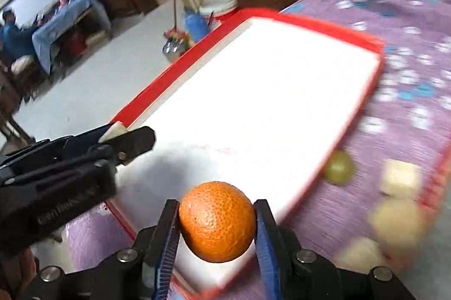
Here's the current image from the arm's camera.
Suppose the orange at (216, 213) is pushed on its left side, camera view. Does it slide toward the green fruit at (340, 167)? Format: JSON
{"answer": "yes"}

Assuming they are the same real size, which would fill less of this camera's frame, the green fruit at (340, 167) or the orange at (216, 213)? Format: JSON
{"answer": "the green fruit"}

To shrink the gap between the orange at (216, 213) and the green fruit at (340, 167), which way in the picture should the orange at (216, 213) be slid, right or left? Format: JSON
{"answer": "right"}

